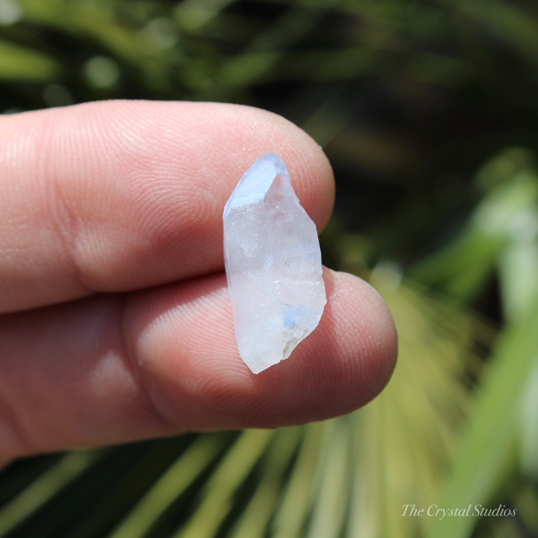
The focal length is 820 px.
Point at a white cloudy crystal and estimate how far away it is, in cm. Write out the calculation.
Pixel: (271, 264)
Opposite edges: (264, 155), (276, 363)
Apparent size = √((276 - 264)² + (363 - 155)²) = 208 px
Actual size ≈ 2.1 cm
Distance = focal length · actual size / apparent size = 820 · 2.1 / 208 = 8.3 cm
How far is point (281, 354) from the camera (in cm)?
7.9
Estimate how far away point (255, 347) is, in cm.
7.9
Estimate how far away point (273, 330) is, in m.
0.080
